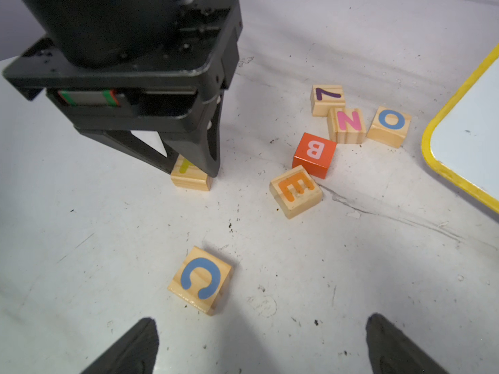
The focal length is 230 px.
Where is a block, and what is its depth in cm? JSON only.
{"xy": [200, 281], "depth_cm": 14.2}
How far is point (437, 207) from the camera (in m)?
0.181
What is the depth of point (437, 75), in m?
0.263
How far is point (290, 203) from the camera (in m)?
0.168
